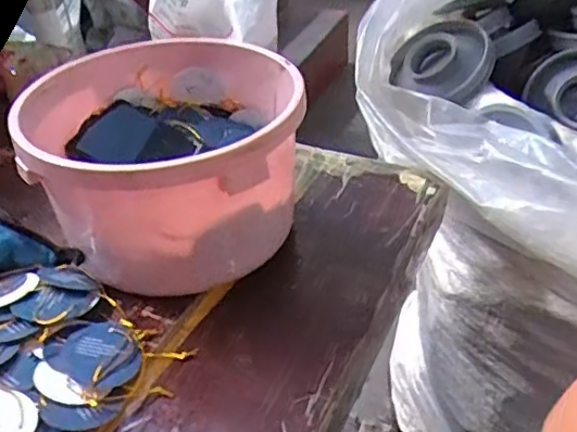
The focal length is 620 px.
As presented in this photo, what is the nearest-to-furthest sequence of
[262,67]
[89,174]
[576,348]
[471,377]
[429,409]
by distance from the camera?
[89,174] → [262,67] → [576,348] → [471,377] → [429,409]

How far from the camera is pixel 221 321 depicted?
1.582 ft

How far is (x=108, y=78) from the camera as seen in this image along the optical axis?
570 mm

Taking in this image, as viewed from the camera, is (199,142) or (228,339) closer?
(228,339)

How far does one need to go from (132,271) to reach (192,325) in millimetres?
61

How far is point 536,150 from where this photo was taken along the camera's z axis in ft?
1.913

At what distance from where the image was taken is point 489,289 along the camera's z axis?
67.0 cm

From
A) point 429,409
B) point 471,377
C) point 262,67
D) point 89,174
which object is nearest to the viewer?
point 89,174

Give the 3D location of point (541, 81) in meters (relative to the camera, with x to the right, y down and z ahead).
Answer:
(0.328, -0.174, 0.800)

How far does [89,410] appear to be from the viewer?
1.314ft

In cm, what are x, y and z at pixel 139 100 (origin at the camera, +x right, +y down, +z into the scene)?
(-13.9, -10.8, 58.1)

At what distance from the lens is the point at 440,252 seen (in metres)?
0.755

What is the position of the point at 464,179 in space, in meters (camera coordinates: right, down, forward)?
(0.164, -0.034, 0.577)

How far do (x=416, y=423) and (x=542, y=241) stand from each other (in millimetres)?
699

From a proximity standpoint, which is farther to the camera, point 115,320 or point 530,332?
point 530,332

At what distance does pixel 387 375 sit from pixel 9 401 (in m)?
0.890

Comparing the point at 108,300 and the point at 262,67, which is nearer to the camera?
the point at 108,300

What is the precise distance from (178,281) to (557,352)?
0.393m

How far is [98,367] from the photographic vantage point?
42.8 centimetres

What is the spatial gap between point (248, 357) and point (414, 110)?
0.373m

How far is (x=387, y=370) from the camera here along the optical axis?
1.186 metres

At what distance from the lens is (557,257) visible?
1.720 ft

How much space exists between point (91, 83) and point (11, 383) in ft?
0.899
